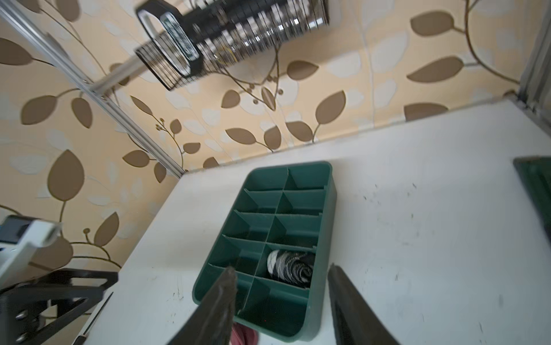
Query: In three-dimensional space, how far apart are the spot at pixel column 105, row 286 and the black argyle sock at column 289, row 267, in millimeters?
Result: About 309 mm apart.
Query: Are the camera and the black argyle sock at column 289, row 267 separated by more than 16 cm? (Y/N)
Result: Y
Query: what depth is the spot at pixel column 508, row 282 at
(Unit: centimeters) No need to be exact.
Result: Estimated at 26 cm.
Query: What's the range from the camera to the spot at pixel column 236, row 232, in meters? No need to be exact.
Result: About 0.48 m from the camera.
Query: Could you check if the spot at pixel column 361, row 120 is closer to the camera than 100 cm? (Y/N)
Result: Y
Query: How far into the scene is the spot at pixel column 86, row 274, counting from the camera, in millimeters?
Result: It's 311 mm away.
